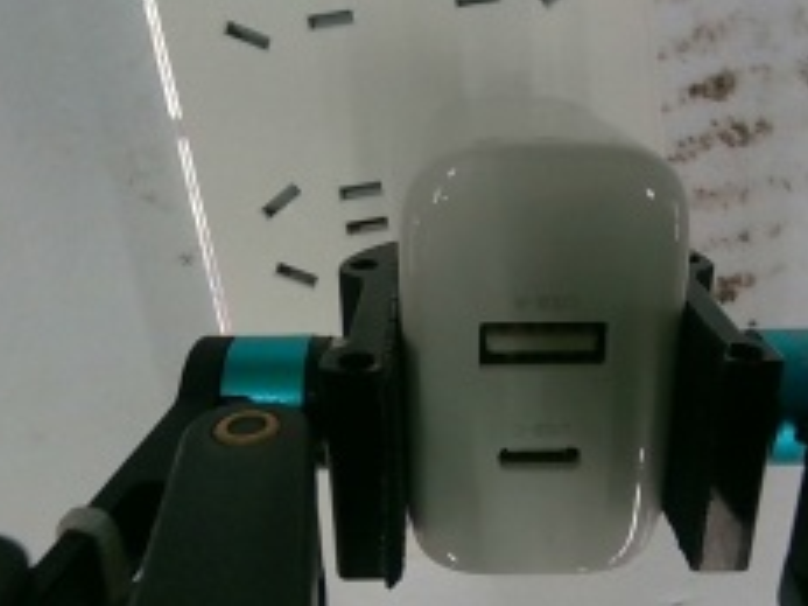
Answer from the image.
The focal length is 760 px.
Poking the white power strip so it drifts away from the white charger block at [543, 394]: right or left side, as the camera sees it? right
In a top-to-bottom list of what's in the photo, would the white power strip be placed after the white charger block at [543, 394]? no
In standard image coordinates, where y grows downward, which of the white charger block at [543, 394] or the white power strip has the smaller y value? the white power strip
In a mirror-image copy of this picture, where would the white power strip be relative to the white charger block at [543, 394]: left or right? right
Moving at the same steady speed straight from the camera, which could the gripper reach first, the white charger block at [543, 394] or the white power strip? the white charger block
